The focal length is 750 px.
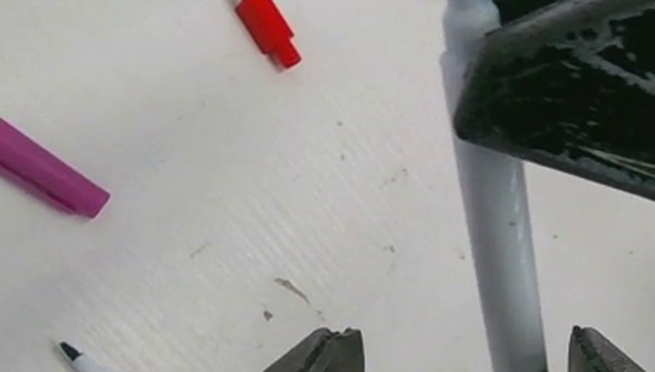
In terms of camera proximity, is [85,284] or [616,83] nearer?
[616,83]

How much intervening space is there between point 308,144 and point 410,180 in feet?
0.18

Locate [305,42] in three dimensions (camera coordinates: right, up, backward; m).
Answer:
(-0.009, 0.066, -0.365)

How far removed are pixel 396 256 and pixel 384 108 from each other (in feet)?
0.25

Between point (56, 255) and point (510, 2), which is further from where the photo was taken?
point (56, 255)

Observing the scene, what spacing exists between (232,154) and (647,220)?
0.29 metres

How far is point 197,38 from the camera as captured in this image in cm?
33.5

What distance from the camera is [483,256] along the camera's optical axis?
0.362 ft

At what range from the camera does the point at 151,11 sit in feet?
1.07

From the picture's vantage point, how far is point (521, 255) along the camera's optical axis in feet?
0.36

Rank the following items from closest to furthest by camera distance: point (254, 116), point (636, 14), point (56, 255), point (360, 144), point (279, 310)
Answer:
point (636, 14) < point (56, 255) < point (279, 310) < point (254, 116) < point (360, 144)

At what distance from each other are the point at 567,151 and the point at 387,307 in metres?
0.25

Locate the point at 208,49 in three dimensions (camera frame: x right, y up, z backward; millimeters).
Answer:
(-48, 56, -335)

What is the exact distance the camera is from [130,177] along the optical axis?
0.972 ft

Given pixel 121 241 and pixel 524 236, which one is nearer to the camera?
pixel 524 236

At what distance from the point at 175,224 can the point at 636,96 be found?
9.17 inches

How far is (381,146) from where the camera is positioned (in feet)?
1.20

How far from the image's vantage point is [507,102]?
9.0 centimetres

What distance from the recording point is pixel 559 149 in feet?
0.30

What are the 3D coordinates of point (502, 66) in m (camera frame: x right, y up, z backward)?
(0.021, 0.014, -0.087)

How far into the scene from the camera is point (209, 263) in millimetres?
299

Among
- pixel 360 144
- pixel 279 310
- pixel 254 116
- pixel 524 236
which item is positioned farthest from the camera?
pixel 360 144
